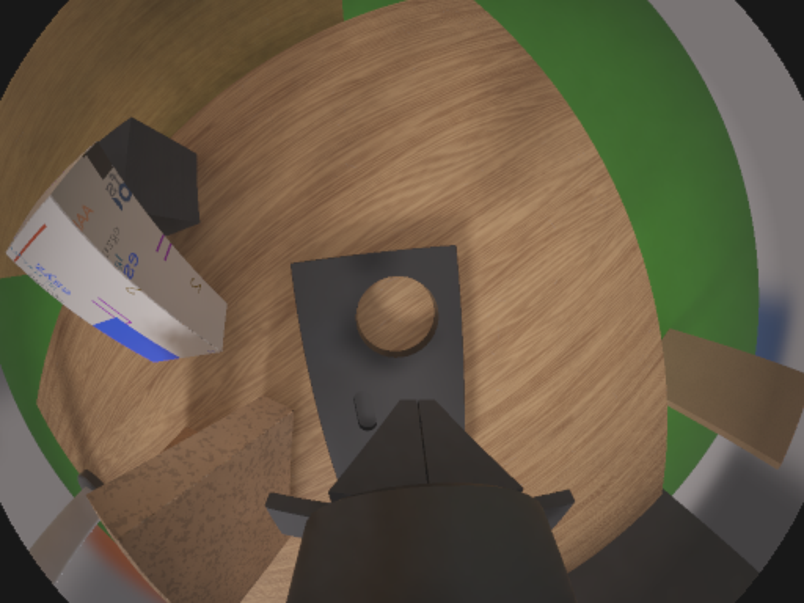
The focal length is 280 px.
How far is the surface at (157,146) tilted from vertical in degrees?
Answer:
0°.
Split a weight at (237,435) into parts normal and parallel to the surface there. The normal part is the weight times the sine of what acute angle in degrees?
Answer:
0°.
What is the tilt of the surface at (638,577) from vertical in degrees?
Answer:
0°.
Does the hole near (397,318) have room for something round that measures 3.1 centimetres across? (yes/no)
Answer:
Yes.
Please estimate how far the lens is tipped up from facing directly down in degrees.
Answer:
10°.
